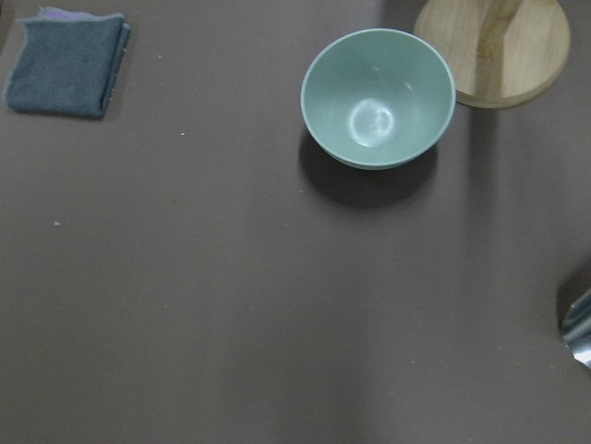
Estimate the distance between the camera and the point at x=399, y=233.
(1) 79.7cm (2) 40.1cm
2
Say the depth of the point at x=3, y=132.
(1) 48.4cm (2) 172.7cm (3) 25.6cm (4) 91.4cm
1
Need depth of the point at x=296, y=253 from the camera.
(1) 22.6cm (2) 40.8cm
2
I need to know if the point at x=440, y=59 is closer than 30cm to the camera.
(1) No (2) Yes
1
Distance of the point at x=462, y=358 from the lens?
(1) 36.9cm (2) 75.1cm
1
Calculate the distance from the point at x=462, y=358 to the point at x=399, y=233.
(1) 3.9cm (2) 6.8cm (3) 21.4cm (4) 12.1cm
4
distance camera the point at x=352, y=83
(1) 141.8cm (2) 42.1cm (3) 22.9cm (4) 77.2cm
2
